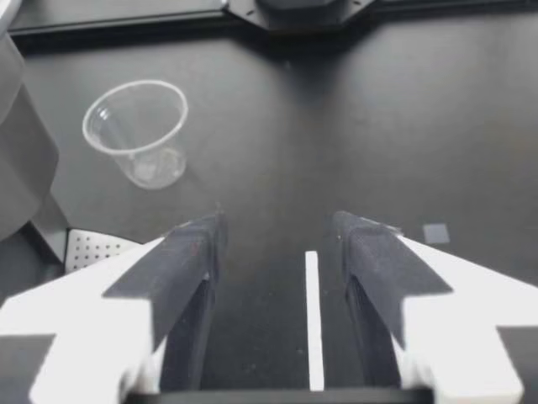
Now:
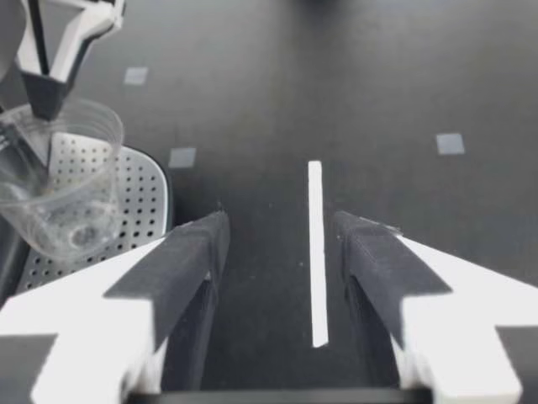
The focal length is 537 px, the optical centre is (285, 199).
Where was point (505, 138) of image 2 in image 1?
[486, 227]
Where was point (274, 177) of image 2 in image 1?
[273, 267]
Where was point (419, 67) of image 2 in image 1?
[405, 161]
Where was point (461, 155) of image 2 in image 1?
[447, 244]
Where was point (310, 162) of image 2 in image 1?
[307, 253]
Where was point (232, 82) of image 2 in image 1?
[233, 177]
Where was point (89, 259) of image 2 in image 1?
hidden
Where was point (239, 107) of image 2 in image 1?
[240, 201]
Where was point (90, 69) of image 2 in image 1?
[103, 166]
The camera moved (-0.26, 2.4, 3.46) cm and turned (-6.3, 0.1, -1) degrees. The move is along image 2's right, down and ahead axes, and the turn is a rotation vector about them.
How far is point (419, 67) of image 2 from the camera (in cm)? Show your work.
In image 1: (405, 161)
Lens distortion: small
Without the rotation = (405, 161) rotated by (6.3, -0.1, 1) degrees = (407, 103)
Parallax in y = 103 - 67 = 36 px
Pixels from centre = 103 - 199 = -96 px
Depth = (focal length · move down - pixels from centre · move ahead) / parallax = (537 · 2.4 - (-96) · 3.46) / 36 = (1288.8 - (-332.16)) / 36 = 1620.96 / 36 = 45.0 cm
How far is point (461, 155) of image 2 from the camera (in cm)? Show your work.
In image 1: (447, 244)
Lens distortion: small
Without the rotation = (447, 244) rotated by (6.3, -0.1, 1) degrees = (445, 188)
Parallax in y = 188 - 155 = 33 px
Pixels from centre = 188 - 199 = -11 px
Depth = (focal length · move down - pixels from centre · move ahead) / parallax = (537 · 2.4 - (-11) · 3.46) / 33 = (1288.8 - (-38.06)) / 33 = 1326.86 / 33 = 40.2 cm
